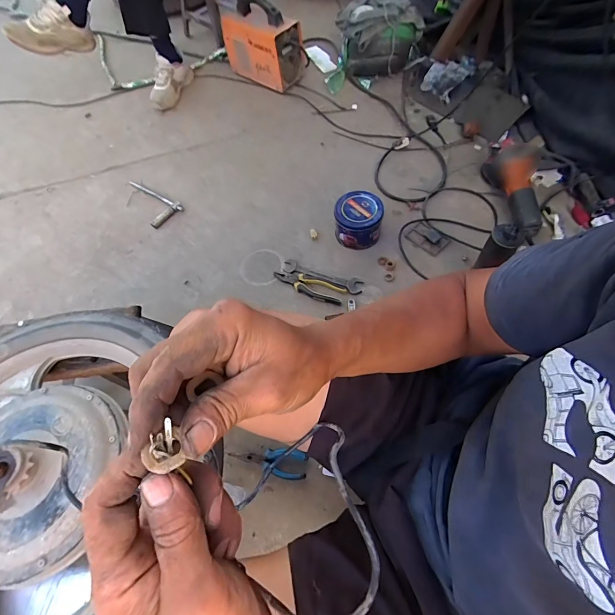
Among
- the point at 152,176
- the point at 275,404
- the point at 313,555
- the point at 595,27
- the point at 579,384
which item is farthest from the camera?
the point at 152,176

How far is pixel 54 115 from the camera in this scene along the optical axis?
4.067 feet

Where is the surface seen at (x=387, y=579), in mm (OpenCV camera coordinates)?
(80, 272, 351)

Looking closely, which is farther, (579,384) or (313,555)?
(313,555)

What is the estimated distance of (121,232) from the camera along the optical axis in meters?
1.01

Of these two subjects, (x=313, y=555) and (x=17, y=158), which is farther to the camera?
(x=17, y=158)

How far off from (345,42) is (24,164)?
3.544ft

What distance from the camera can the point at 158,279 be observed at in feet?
3.09

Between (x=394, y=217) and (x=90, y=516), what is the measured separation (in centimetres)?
90.0

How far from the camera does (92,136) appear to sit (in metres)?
1.17

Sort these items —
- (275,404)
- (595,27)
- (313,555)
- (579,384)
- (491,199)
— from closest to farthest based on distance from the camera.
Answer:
(275,404) < (579,384) < (313,555) < (595,27) < (491,199)

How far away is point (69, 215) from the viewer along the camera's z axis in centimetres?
104.6

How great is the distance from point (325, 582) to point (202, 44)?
5.162 feet

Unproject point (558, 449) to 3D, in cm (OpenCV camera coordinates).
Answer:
(18.9, 10.7, 26.5)

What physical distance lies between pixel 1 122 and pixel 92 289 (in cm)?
83.6

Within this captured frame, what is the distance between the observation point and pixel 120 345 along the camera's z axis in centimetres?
51.6

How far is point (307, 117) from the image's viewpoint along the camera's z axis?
3.554 feet

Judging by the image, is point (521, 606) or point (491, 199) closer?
point (521, 606)

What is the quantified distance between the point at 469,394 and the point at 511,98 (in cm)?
85.9

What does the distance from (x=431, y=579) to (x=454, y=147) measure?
979mm

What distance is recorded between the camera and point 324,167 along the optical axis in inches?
40.03

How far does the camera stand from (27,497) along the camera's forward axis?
40.7 centimetres

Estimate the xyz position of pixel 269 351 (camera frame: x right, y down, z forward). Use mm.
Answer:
(-23, 27, 214)
